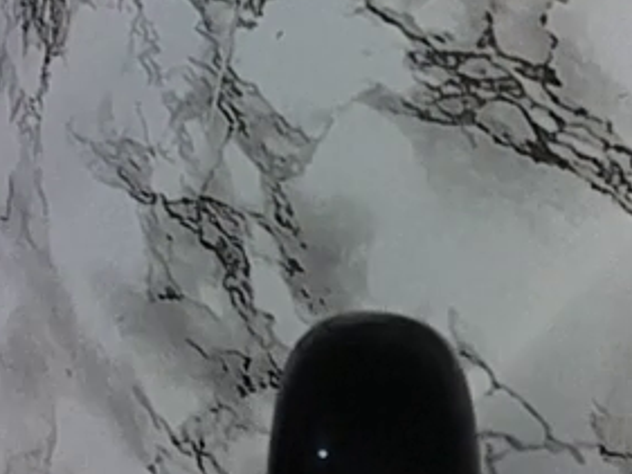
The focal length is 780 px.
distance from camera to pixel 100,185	223 mm
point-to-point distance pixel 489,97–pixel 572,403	70 mm
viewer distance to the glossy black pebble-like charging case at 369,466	74 mm
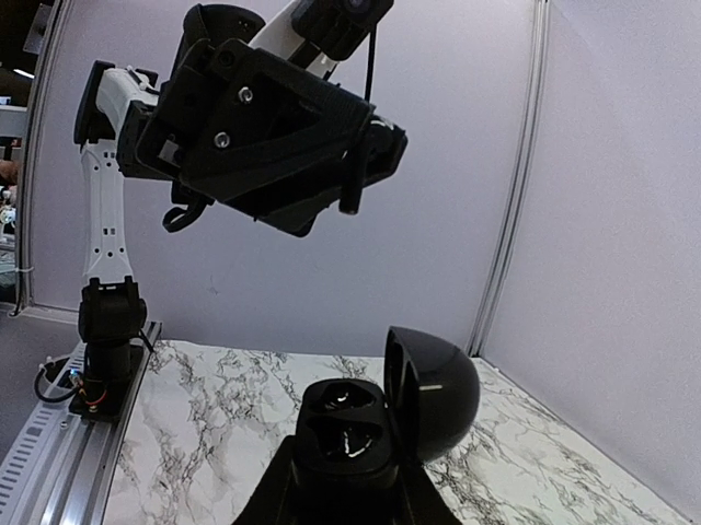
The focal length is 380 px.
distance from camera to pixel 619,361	523 mm
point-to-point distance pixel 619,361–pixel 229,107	701 mm
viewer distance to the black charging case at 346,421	77 mm
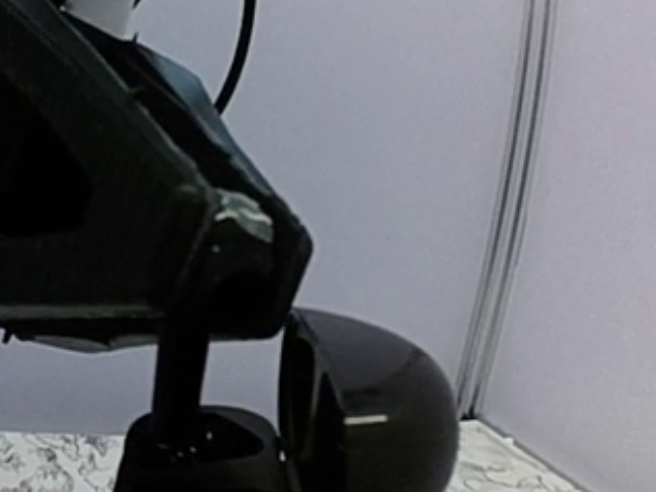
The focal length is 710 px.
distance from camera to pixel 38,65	98 mm
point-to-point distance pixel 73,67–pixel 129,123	15 mm
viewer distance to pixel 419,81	827 mm
